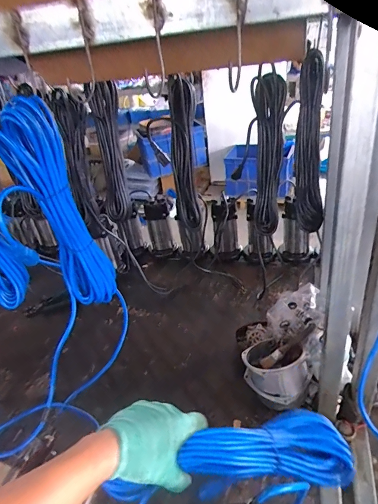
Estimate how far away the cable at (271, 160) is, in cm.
78.8
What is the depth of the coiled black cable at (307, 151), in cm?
74.1
